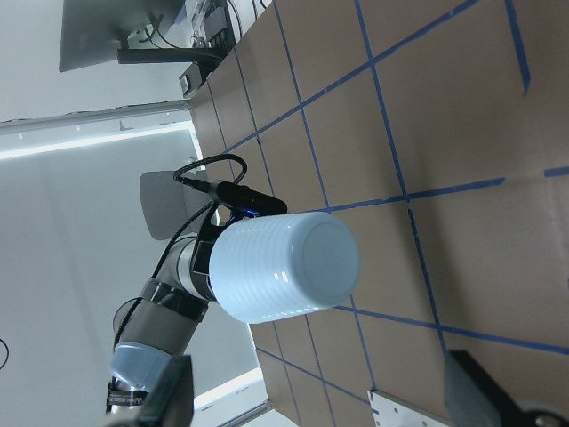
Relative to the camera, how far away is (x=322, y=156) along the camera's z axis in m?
0.896

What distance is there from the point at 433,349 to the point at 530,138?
41.9 cm

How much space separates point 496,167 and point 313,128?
42.5 centimetres

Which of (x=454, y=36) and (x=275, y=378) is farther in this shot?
(x=275, y=378)

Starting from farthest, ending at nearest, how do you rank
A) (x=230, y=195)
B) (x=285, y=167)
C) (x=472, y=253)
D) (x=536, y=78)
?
(x=285, y=167) > (x=472, y=253) > (x=536, y=78) > (x=230, y=195)

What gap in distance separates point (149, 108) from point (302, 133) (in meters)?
0.815

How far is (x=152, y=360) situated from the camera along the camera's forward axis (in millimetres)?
469

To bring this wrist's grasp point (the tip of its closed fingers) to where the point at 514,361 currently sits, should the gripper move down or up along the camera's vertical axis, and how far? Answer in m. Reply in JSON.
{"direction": "down", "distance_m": 0.163}

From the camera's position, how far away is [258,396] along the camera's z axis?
1742mm

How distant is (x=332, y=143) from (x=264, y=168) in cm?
32.8

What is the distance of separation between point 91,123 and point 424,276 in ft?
4.009

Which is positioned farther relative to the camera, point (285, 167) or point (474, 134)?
point (285, 167)

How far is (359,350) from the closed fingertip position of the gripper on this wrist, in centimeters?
86.1

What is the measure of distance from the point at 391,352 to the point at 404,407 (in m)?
0.118

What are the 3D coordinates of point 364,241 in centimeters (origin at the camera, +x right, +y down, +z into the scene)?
(16.1, 5.7, 84.6)

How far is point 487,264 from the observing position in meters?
0.611

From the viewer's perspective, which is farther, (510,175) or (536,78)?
(510,175)

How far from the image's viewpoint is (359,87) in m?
0.746

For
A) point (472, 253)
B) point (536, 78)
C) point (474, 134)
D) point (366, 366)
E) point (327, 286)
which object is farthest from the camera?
point (366, 366)

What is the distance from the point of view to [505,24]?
1.652 feet

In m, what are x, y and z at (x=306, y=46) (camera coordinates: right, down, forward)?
(0.041, -0.342, 0.848)

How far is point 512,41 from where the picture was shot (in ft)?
1.646

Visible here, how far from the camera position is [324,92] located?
33.01 inches

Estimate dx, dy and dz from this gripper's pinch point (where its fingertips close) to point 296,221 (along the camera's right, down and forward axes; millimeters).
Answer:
(-5, -52, 99)

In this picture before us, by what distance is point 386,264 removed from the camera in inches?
31.73

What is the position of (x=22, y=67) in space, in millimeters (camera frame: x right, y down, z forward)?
(-1477, -821, 2303)

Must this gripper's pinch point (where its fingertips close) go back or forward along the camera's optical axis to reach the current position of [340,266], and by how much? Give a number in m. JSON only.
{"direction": "forward", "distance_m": 0.100}
